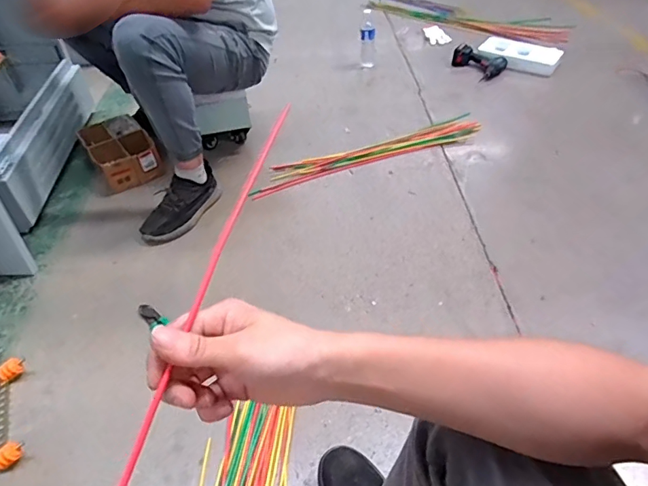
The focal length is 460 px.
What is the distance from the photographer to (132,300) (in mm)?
1117

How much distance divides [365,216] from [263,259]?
30.7cm

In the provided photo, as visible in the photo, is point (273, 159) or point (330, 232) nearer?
point (330, 232)

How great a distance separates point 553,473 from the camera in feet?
1.127

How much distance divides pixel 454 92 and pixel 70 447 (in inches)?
62.60

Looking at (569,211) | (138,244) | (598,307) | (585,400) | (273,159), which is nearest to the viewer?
(585,400)

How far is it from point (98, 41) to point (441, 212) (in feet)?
3.572

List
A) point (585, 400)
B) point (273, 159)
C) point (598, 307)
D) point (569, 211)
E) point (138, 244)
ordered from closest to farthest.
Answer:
point (585, 400)
point (598, 307)
point (138, 244)
point (569, 211)
point (273, 159)

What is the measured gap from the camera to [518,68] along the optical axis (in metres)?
1.807

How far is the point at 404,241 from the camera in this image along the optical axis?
122.5cm

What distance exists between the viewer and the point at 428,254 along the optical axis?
46.83 inches

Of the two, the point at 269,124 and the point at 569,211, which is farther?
the point at 269,124

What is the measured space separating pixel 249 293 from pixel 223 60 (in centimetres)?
60.5

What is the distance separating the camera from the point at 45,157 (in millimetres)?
1351

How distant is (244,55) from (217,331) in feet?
3.649

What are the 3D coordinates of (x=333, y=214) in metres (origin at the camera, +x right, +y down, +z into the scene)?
(0.029, -0.083, 1.328)

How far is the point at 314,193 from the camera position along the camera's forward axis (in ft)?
4.567

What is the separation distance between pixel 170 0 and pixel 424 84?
1090 millimetres

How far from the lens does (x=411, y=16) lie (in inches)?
92.34

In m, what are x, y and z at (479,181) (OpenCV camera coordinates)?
(0.494, -0.196, 1.466)

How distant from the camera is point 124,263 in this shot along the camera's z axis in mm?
1187

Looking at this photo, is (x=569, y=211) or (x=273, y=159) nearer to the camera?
(x=569, y=211)

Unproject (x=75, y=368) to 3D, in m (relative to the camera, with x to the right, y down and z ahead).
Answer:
(-0.531, 0.268, 1.001)
